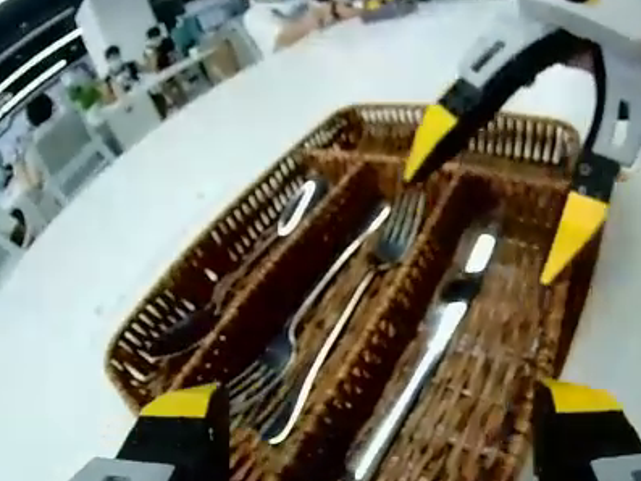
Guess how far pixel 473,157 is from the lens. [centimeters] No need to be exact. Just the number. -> 30
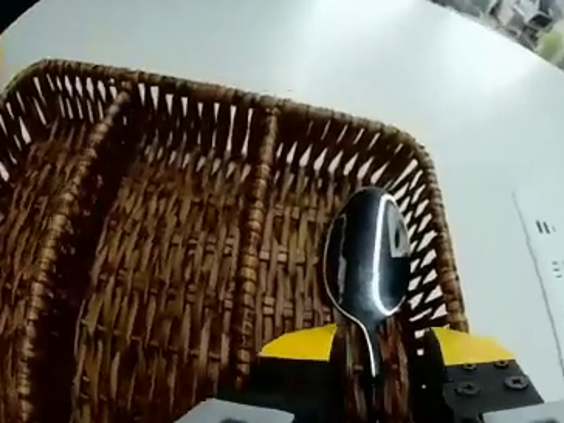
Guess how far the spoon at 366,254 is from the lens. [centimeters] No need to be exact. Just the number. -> 14
